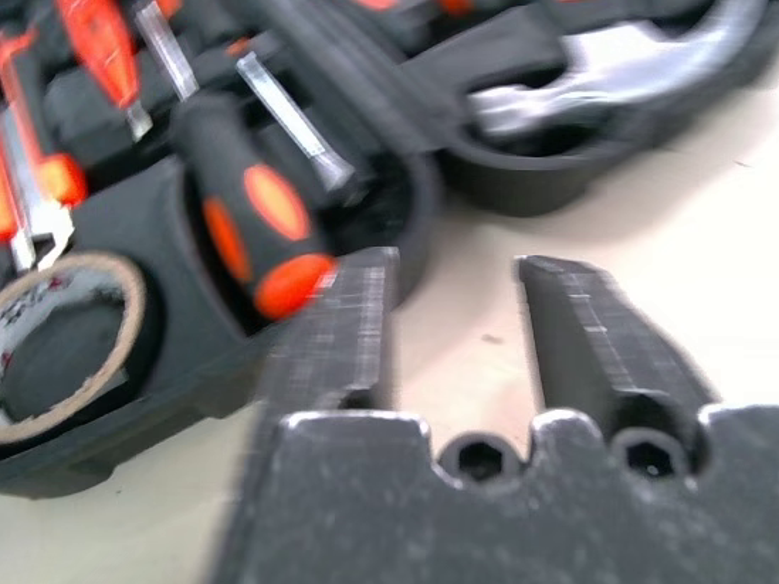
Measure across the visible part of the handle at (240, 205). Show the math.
True span ≈ 2.5 cm
Endpoints: (207, 224), (287, 180)
Apparent span = sqrt((287 - 207)^2 + (224 - 180)^2) = 91 px
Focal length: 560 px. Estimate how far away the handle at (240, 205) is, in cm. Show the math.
Distance from the camera = focal length * true span / apparent span = 560 * 2.5 / 91 = 15.4 cm
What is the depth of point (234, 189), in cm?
15.0
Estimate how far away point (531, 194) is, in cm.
15.8
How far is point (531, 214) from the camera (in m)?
0.17
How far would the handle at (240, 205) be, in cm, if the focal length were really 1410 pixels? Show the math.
Distance from the camera = focal length * true span / apparent span = 1410 * 2.5 / 91 = 38.7 cm
